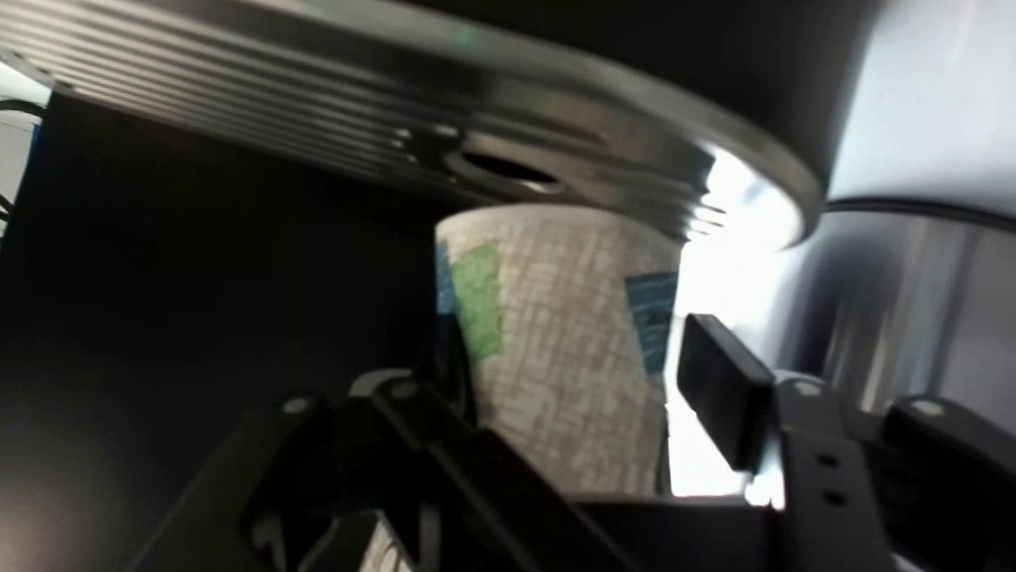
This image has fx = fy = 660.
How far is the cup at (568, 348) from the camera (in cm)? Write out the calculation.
True size ≈ 5.3 cm
Edges: (437, 342), (665, 354)
Size in pixels = √((665 − 437)² + (354 − 342)²) = 228 px
Depth = focal length × true size ÷ size in pixels = 660 × 5.3 ÷ 228 = 15.3 cm
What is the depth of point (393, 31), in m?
0.08
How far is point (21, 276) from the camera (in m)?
0.20
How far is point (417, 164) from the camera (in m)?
0.16
